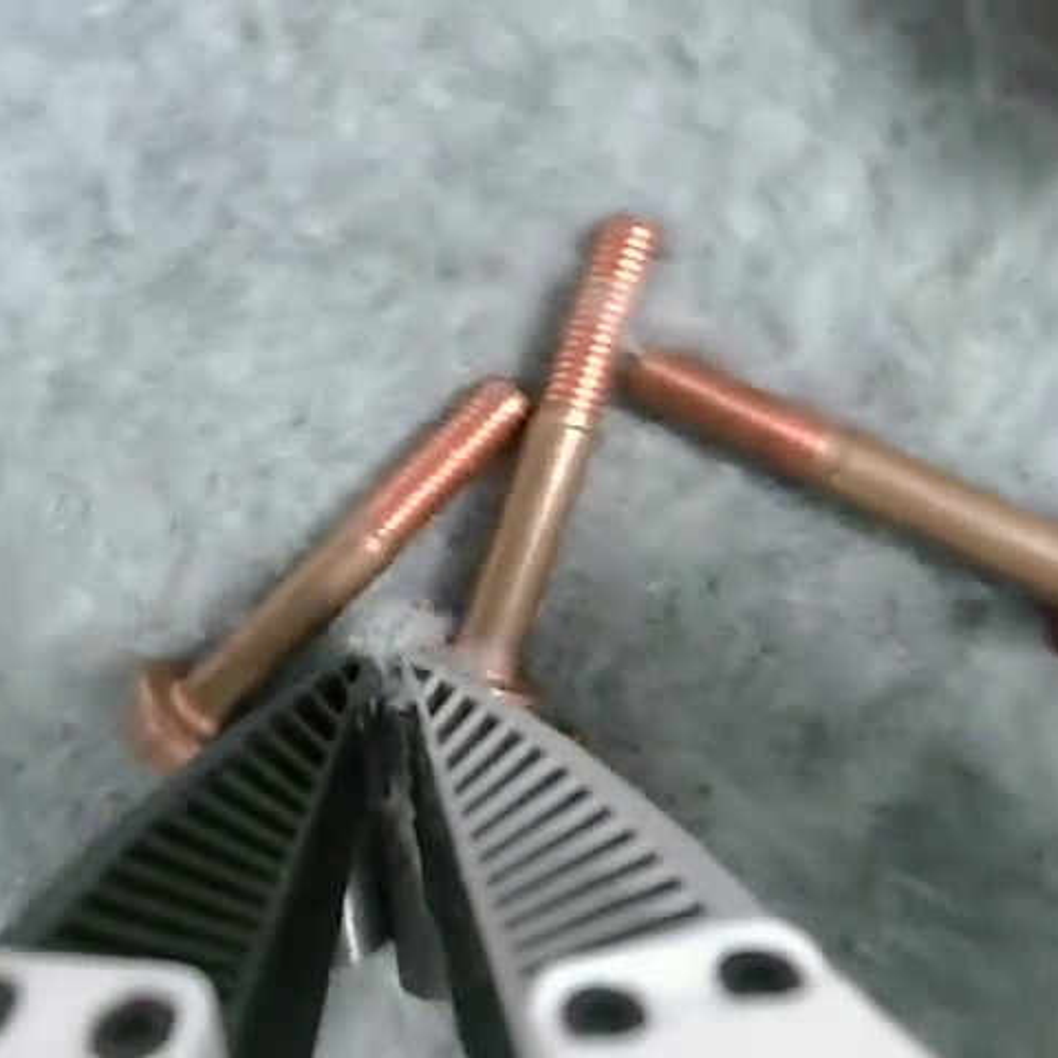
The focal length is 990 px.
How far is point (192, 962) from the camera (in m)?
0.081
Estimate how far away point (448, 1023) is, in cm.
15.4
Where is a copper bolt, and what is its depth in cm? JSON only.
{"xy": [181, 706], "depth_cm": 14.4}
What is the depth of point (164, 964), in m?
0.081
